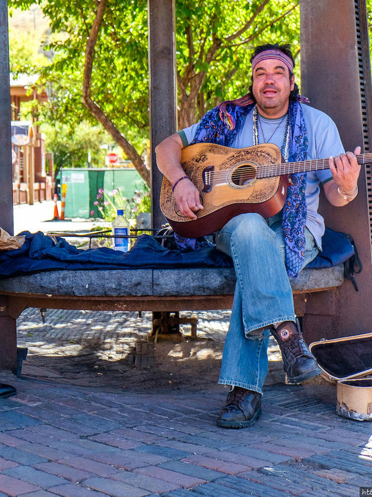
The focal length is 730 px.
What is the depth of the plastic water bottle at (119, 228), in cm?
557.0
